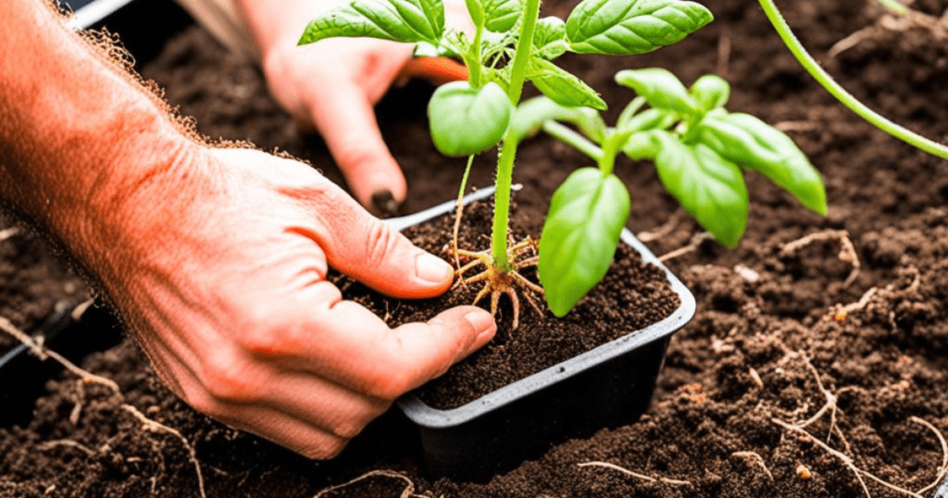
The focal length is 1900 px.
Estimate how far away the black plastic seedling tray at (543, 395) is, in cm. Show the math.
Edges: (431, 473), (681, 281)
Real span ≈ 12.1 cm
Span in the image = sqrt((681 - 431)^2 + (473 - 281)^2) = 315 px
Distance from the camera = focal length * real span / span in the image = 1900 * 12.1 / 315 = 73.0 cm
